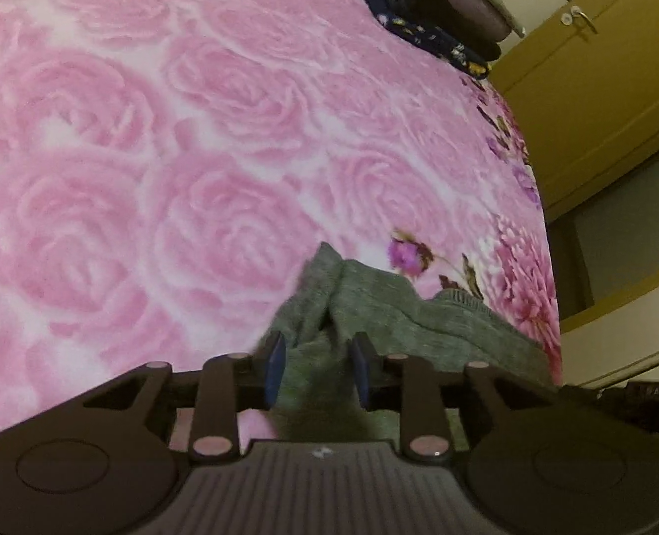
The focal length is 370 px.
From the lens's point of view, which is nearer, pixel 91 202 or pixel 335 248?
pixel 91 202

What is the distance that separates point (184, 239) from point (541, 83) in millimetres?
1713

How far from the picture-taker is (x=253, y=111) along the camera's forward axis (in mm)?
255

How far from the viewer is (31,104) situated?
0.15 m

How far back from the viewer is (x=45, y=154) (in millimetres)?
152

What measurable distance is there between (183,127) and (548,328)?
0.42 m

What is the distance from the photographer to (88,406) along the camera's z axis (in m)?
0.07

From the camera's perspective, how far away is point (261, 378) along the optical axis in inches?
3.87

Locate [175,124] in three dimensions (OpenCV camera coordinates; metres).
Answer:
(-0.099, -0.091, 0.210)

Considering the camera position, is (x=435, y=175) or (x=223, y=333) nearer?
(x=223, y=333)

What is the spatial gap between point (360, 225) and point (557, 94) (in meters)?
1.62

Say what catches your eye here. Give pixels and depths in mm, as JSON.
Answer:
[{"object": "grey knitted garment", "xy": [379, 321], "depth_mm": 198}, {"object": "bed", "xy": [130, 132], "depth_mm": 189}]

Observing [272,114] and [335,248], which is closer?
[335,248]

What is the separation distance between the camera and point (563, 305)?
2248 millimetres

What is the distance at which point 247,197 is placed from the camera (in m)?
0.22

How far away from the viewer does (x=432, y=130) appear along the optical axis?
1.380ft

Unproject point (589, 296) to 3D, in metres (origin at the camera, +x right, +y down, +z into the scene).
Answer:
(1.955, 0.241, 2.280)

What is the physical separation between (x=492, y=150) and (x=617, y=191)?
293.4 centimetres
